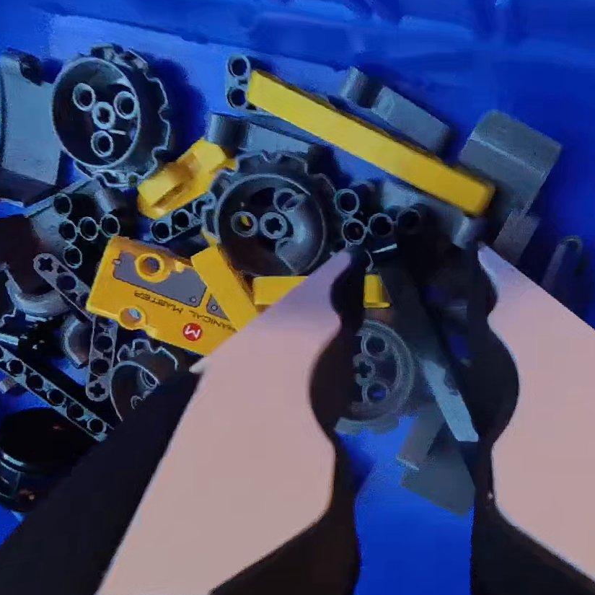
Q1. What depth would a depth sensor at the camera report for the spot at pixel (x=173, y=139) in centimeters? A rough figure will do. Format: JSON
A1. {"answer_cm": 19}

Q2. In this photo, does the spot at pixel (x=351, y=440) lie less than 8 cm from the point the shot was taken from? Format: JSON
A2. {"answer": false}

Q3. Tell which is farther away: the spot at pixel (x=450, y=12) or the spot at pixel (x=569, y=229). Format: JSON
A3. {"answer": "spot at pixel (x=569, y=229)"}

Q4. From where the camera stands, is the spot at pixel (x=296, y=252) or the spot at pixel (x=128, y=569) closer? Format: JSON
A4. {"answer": "spot at pixel (x=128, y=569)"}

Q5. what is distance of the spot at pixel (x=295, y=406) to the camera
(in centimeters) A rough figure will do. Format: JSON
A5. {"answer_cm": 9}

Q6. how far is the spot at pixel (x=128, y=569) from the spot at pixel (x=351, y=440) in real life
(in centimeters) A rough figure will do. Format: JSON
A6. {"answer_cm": 13}

